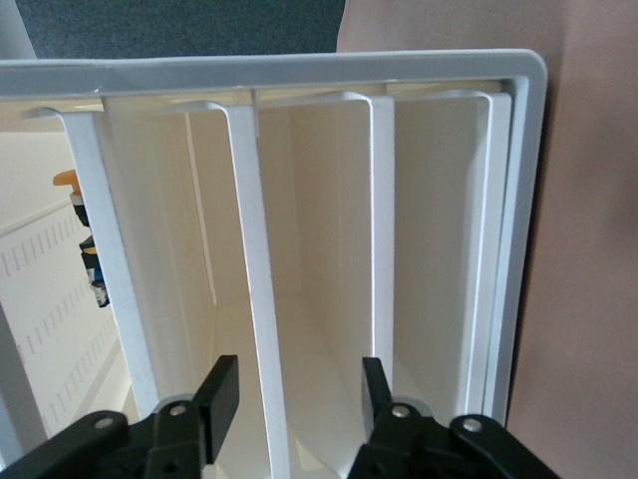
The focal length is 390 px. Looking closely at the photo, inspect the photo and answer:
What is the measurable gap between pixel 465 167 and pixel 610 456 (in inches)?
6.41

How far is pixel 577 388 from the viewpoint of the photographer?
19.8 cm

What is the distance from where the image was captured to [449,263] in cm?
26.6

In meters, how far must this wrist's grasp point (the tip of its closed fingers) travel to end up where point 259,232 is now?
0.072

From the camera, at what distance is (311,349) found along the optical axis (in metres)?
0.427

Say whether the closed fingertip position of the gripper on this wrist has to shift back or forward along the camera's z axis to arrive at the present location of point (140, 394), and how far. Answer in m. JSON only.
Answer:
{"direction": "forward", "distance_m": 0.035}

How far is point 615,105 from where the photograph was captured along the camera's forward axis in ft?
0.541

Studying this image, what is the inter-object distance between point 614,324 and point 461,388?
114mm

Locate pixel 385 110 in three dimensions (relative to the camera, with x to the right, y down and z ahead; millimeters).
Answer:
(30, -63, 181)

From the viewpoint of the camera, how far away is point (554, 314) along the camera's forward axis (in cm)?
20.9

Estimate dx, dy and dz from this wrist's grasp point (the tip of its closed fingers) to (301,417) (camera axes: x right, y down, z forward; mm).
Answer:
(-8, 88, 169)

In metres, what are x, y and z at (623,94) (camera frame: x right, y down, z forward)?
(0.127, -0.063, 0.161)

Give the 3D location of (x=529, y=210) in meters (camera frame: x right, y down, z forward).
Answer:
(0.116, -0.019, 0.214)

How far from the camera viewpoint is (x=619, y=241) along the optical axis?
6.63 inches

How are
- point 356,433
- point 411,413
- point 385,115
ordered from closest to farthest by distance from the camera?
point 411,413
point 385,115
point 356,433

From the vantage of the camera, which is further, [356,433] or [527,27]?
[356,433]

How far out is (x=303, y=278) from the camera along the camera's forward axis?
0.552m

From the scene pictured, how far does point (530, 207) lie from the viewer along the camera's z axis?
218mm

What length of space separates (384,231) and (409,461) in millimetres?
126

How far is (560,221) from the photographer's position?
0.199 m

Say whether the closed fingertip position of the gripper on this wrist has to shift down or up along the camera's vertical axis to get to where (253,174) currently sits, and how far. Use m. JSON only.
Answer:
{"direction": "up", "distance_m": 0.093}

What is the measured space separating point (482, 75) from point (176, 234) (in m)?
0.234

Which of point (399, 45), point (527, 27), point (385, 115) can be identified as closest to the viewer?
point (385, 115)

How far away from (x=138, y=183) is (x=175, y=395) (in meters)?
0.128

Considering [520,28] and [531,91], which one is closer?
[531,91]

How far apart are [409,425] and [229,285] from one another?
0.441m

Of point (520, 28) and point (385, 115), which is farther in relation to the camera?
point (520, 28)
